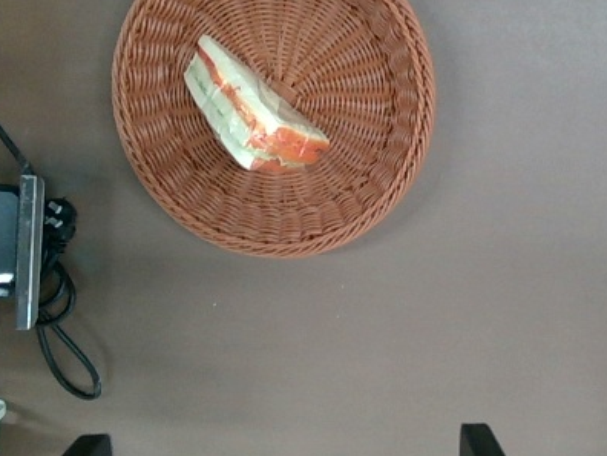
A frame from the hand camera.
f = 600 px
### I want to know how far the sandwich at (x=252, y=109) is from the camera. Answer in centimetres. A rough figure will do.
48 centimetres

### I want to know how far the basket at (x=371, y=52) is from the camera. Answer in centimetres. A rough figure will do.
56 centimetres

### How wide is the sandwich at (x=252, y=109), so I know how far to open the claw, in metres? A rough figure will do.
0.06 metres

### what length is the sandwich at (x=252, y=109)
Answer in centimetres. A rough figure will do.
14 centimetres

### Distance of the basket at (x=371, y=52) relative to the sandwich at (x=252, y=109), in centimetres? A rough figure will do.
14 centimetres

